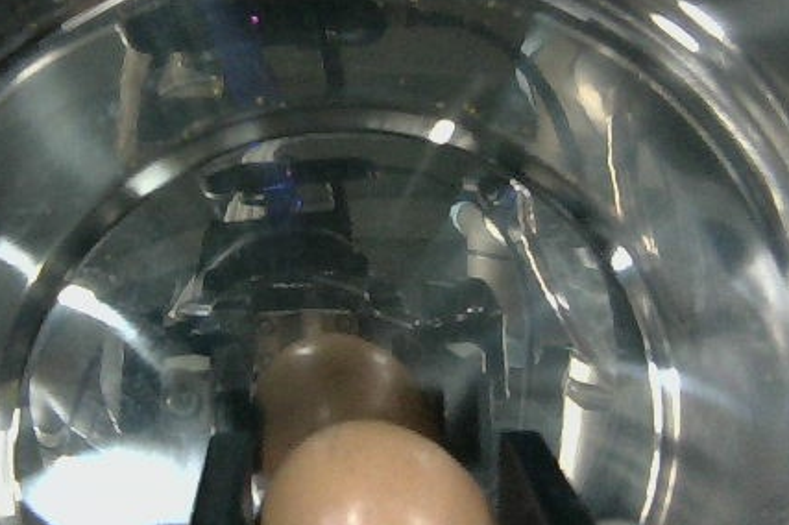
**Question:** What's the distance between the gripper's fingertips and the egg near [387, 522]?
**Answer:** Around 0.036 meters, I'd say.

